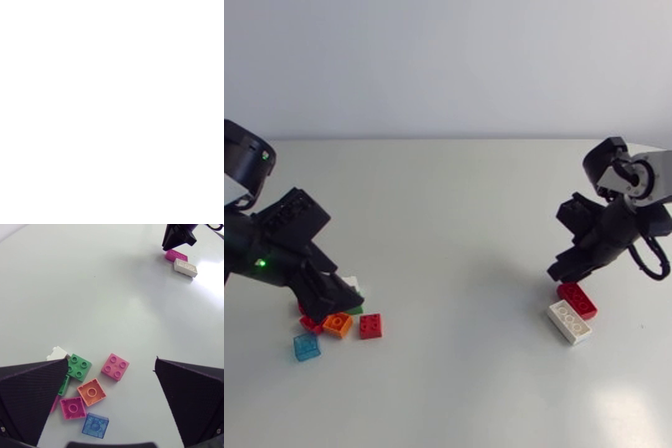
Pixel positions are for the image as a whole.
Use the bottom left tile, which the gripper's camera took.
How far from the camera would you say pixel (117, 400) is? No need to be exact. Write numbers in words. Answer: twenty centimetres
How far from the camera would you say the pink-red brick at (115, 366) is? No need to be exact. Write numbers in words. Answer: twenty centimetres
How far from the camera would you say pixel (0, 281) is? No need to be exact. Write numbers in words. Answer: twenty-six centimetres
